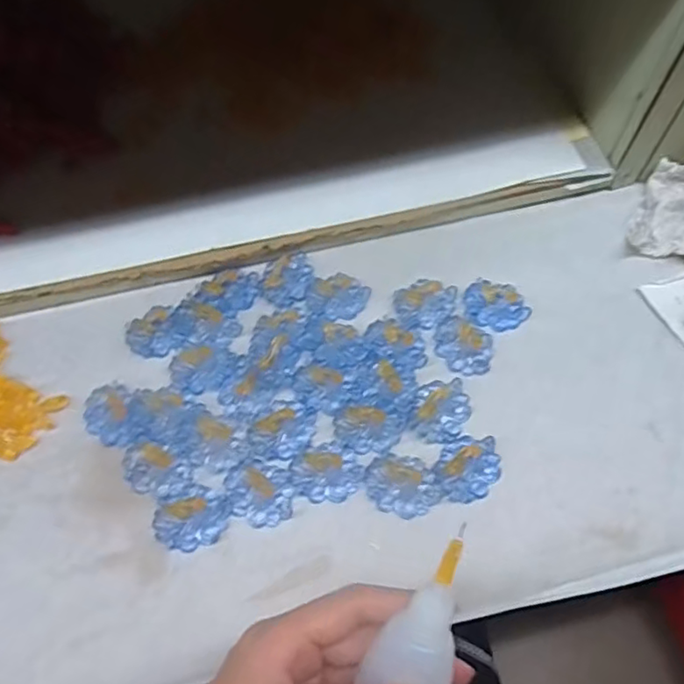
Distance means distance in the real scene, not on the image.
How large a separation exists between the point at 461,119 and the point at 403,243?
14.6cm

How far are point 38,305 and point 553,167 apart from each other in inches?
12.89

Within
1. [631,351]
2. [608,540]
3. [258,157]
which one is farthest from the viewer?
[258,157]

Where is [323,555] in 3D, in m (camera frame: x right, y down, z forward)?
(-0.009, 0.106, 0.293)

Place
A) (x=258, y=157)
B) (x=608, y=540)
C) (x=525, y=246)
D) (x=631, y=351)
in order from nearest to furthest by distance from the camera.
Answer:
(x=608, y=540), (x=631, y=351), (x=525, y=246), (x=258, y=157)

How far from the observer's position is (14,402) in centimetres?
32.4

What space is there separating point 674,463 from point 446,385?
4.86 inches

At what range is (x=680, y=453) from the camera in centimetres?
30.9

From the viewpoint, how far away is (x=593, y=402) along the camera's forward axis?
0.324m

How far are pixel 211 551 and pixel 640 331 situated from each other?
0.268m

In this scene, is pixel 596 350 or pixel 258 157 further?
pixel 258 157

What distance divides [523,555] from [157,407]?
0.664ft

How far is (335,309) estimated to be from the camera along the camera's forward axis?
0.353 metres

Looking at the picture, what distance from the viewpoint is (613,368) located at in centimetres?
33.3

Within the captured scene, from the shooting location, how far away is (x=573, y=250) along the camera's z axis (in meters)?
0.370

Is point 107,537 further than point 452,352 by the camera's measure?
No

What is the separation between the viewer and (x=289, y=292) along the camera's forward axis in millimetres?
356

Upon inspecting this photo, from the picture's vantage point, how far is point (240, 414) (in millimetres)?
322

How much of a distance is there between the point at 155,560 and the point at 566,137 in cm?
35.0

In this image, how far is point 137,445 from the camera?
312 mm

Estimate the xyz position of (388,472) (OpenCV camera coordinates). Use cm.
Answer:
(2.4, 6.7, 30.3)

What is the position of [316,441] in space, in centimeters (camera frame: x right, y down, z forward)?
(-1.4, 5.4, 31.7)

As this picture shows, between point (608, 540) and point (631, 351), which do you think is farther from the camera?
point (631, 351)
